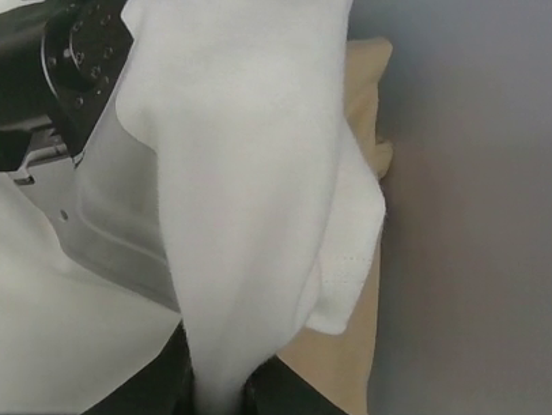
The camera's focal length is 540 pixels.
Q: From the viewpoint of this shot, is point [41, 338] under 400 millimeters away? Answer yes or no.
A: Yes.
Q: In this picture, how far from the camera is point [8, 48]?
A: 144 millimeters.
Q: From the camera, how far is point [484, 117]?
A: 221 millimeters.
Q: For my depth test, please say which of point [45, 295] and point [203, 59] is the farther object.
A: Point [45, 295].
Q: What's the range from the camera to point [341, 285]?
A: 154 millimeters.
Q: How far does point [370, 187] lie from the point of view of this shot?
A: 157 millimeters.
